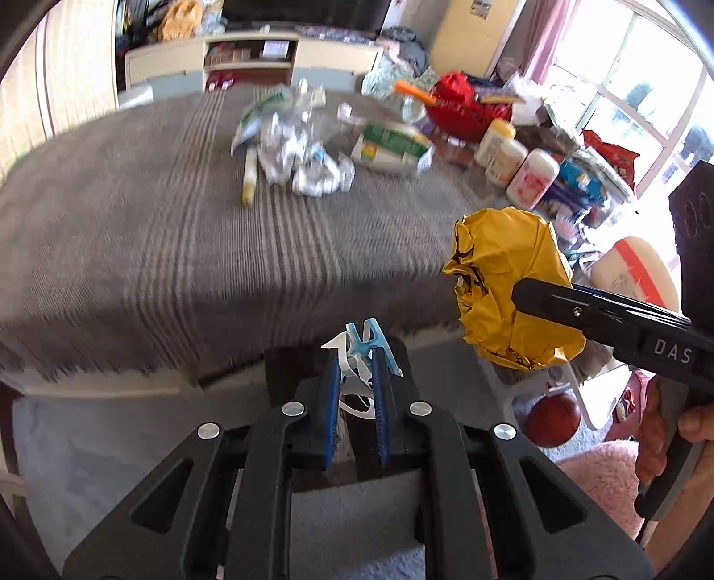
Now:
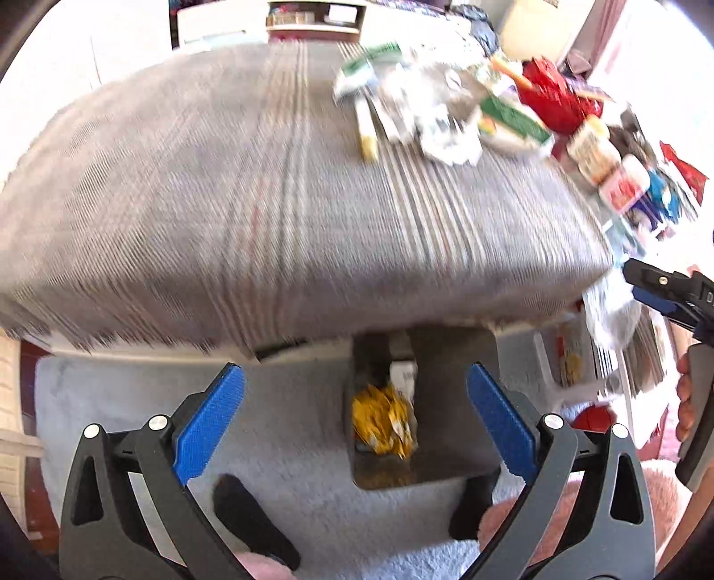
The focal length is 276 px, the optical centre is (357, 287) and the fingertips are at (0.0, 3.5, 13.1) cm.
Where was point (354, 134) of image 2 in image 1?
[240, 182]
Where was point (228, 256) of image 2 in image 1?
[140, 291]
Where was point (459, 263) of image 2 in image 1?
[313, 280]
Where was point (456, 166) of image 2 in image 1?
[327, 196]
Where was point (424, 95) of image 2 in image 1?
[296, 138]
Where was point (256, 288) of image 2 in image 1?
[162, 314]
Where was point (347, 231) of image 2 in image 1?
[220, 265]
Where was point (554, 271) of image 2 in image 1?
[426, 273]
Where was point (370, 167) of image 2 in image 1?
[247, 210]
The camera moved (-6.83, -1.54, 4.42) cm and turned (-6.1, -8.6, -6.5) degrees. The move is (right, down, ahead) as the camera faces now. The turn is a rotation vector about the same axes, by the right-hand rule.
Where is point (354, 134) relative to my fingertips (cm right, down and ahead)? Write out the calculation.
Same point in image 1: (240, 182)
Lens distortion: too large to triangulate
Estimated depth ~ 21.9 cm
Right of the camera ~ -0.3 cm
Down from the camera ~ -13.6 cm
Offset = (right, down, depth) - fingertips = (-0.3, -13.6, 21.9) - (0.0, 3.5, 13.1) = (-0.3, -17.1, 8.8) cm
If I closed now, would that point be between the fingertips? no
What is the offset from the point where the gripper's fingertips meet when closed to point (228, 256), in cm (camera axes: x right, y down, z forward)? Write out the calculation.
Same point in image 1: (140, 291)
Lens distortion: too large to triangulate
Estimated depth ~ 14.5 cm
Right of the camera ~ -7.4 cm
Down from the camera ~ -1.8 cm
Offset = (right, down, depth) - fingertips = (-7.4, -1.8, 14.5) - (0.0, 3.5, 13.1) = (-7.4, -5.3, 1.4) cm
If I closed now, would that point be between the fingertips? no
